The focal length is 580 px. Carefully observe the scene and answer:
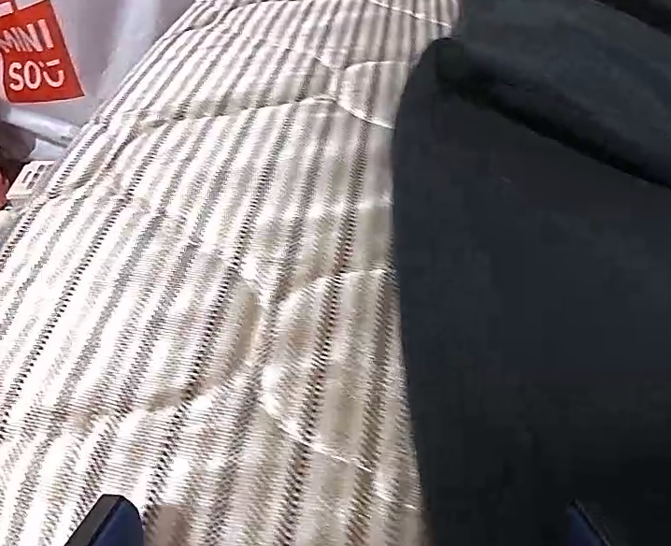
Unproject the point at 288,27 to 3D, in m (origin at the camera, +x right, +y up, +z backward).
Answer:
(-0.025, 0.133, -0.290)

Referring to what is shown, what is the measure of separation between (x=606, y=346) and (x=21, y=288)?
0.166 meters

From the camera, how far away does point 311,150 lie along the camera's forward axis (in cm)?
20.6

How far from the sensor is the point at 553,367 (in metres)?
0.138

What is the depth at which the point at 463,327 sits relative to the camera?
14.6cm

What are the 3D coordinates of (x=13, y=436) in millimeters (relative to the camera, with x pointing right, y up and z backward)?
(-77, -37, -118)

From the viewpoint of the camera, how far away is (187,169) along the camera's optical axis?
0.194 metres

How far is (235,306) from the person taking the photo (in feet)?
0.496

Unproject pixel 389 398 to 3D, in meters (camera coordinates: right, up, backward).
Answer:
(0.013, -0.030, -0.134)

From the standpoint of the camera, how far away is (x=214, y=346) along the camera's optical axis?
0.141 m

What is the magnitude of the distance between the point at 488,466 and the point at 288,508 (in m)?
0.045

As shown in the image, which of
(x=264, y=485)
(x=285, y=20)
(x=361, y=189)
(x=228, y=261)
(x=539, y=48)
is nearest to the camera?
(x=264, y=485)

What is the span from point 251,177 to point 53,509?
4.86 inches

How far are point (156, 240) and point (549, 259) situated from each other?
0.386 ft

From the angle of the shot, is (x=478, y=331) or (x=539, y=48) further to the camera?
(x=539, y=48)

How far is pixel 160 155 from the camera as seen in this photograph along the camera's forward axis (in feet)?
0.658

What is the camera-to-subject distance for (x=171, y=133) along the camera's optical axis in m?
0.211

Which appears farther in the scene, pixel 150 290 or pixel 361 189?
pixel 361 189

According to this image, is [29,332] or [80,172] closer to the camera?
[29,332]

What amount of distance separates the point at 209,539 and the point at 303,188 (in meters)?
0.118

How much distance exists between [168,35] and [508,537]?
0.282m

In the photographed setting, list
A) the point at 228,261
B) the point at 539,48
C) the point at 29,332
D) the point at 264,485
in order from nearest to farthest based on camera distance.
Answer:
the point at 264,485 < the point at 29,332 < the point at 228,261 < the point at 539,48

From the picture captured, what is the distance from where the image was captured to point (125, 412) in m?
0.126
